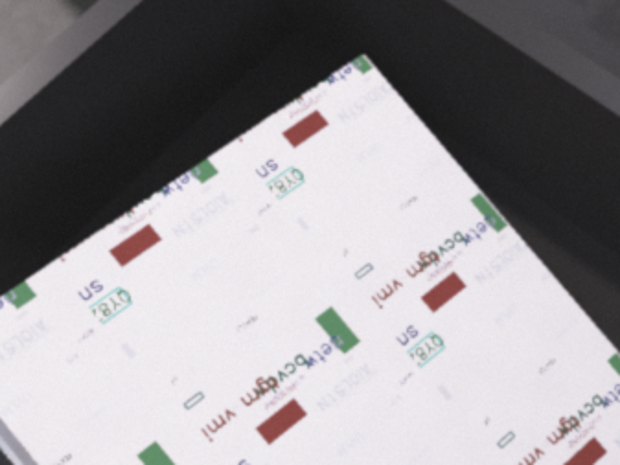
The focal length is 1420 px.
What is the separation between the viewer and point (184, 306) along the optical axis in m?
0.332

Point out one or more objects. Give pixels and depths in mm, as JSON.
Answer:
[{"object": "book", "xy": [379, 453], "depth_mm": 329}]

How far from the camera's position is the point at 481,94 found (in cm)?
43.9

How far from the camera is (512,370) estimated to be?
345 mm

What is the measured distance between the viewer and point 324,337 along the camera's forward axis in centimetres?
33.7

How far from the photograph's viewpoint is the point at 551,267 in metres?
0.449

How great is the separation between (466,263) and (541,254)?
105 mm

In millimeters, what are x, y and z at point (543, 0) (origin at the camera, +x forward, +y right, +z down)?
(503, 83, -82)

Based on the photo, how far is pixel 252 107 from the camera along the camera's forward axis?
19.21 inches

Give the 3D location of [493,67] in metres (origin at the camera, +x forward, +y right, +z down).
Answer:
(0.421, 0.055, -0.049)

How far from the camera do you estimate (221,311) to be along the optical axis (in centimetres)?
33.4

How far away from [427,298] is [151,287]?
0.220ft

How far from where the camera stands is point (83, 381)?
1.051ft
